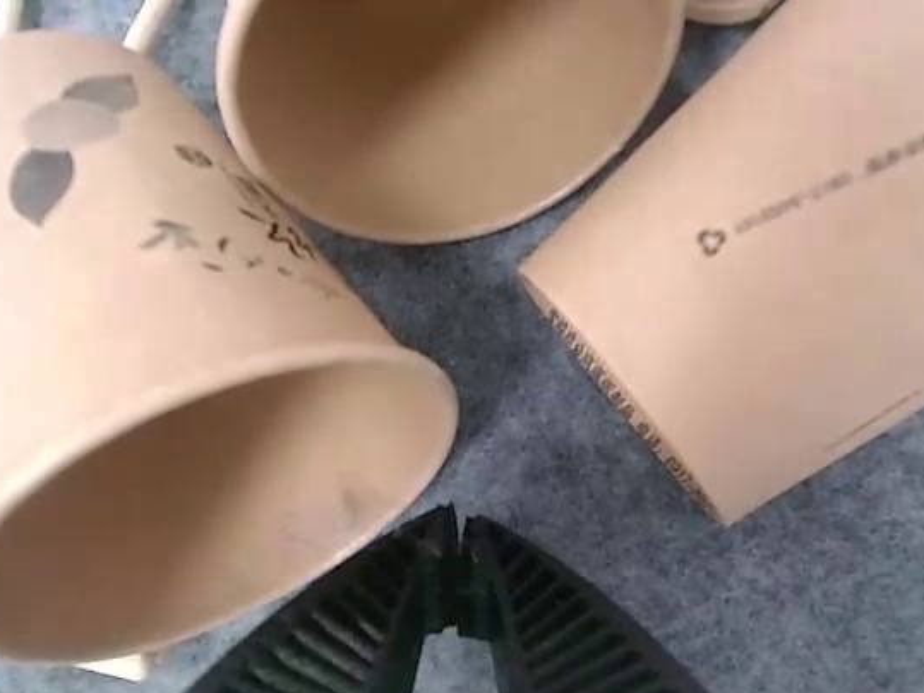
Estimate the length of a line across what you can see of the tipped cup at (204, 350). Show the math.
Actual span ≈ 8.8 cm
Opposite edges: (204, 117), (204, 630)
Span in pixels = 630 - 117 = 513 px
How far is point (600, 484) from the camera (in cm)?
15.0
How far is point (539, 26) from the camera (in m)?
0.154
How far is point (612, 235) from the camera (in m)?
0.110
